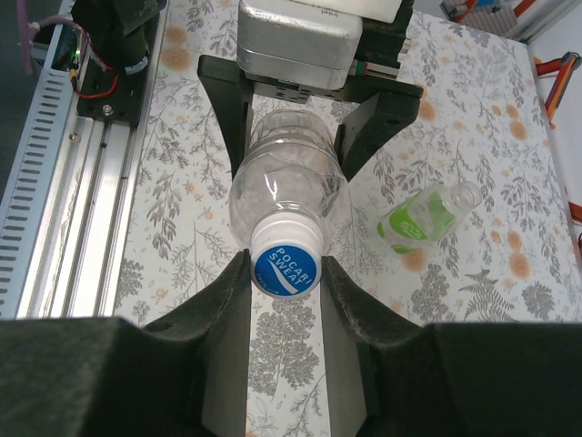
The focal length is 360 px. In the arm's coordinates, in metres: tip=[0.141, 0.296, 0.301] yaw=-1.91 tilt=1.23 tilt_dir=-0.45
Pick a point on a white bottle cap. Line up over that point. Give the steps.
White bottle cap: pixel (285, 262)
Spot straight below the gripper: (288, 263)
Gap right in the image ≈ -0.005 m
Gap up in the image ≈ -0.002 m
Image right, in the arm's axes = (cos(yaw), sin(yaw)) = (cos(-1.91), sin(-1.91)) = (-0.333, -0.943)
Image up, in the arm's axes = (-sin(yaw), cos(yaw)) = (0.943, -0.333)
Move = gap right × image right + gap up × image up = -0.005 × (-0.333, -0.943) + (-0.002) × (0.943, -0.333) = (0.000, 0.005) m
Goal = tip + move = (0.141, 0.296) + (0.000, 0.005) = (0.141, 0.301) m
Distance to move = √(0.000² + 0.005²) = 0.005 m
Lined up before the move (within 0.02 m)? 0.005 < 0.02, so yes
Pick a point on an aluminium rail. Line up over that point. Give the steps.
Aluminium rail: pixel (55, 182)
Spot straight below the gripper: (288, 263)
Gap right in the image ≈ -0.193 m
Gap up in the image ≈ 0.141 m
Image right, in the arm's axes = (cos(yaw), sin(yaw)) = (cos(-1.91), sin(-1.91)) = (-0.333, -0.943)
Image up, in the arm's axes = (-sin(yaw), cos(yaw)) = (0.943, -0.333)
Move = gap right × image right + gap up × image up = -0.193 × (-0.333, -0.943) + 0.141 × (0.943, -0.333) = (0.197, 0.135) m
Goal = tip + move = (0.141, 0.296) + (0.197, 0.135) = (0.338, 0.431) m
Distance to move = √(0.197² + 0.135²) = 0.239 m
Lined up before the move (within 0.02 m)? 0.239 ≥ 0.02, so no
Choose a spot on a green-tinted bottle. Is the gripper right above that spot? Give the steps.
Green-tinted bottle: pixel (420, 218)
Spot straight below the gripper: (288, 263)
Gap right in the image ≈ 0.209 m
Gap up in the image ≈ 0.105 m
Image right, in the arm's axes = (cos(yaw), sin(yaw)) = (cos(-1.91), sin(-1.91)) = (-0.333, -0.943)
Image up, in the arm's axes = (-sin(yaw), cos(yaw)) = (0.943, -0.333)
Move = gap right × image right + gap up × image up = 0.209 × (-0.333, -0.943) + 0.105 × (0.943, -0.333) = (0.029, -0.232) m
Goal = tip + move = (0.141, 0.296) + (0.029, -0.232) = (0.170, 0.064) m
Distance to move = √(0.029² + (-0.232)²) = 0.234 m
Lined up (within 0.02 m)? 0.234 ≥ 0.02, so no
